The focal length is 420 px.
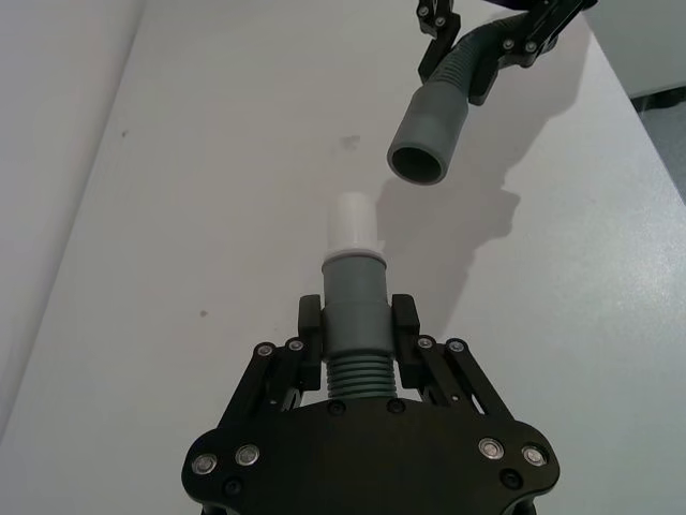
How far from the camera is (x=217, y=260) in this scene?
0.905 feet

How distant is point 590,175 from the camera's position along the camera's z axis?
258mm

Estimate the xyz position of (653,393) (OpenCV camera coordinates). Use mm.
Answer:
(136, 59, 183)

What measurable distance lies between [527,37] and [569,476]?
0.188 m

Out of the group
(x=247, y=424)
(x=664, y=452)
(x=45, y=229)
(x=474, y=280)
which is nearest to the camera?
(x=247, y=424)

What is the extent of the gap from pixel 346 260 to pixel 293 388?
51 millimetres

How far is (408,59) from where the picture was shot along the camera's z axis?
370mm

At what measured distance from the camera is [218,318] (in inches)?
9.79

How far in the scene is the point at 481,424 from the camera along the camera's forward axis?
0.106 metres

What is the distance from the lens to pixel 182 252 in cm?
28.6

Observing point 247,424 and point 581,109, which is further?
point 581,109

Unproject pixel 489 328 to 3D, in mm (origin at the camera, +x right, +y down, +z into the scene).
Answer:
(75, 35, 214)

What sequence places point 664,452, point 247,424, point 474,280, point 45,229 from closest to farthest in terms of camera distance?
1. point 247,424
2. point 664,452
3. point 474,280
4. point 45,229

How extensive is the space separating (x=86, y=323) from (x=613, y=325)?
30.3cm

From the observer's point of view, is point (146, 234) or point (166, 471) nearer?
point (166, 471)

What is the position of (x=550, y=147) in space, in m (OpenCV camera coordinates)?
(0.138, -0.074, 0.277)

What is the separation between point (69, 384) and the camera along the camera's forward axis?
0.803ft

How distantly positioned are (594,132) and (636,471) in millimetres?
207

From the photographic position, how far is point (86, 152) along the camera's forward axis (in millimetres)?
393

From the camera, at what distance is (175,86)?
42.0 centimetres

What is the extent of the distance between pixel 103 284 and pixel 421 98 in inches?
9.40

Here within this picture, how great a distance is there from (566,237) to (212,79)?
352mm

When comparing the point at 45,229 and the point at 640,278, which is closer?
the point at 640,278
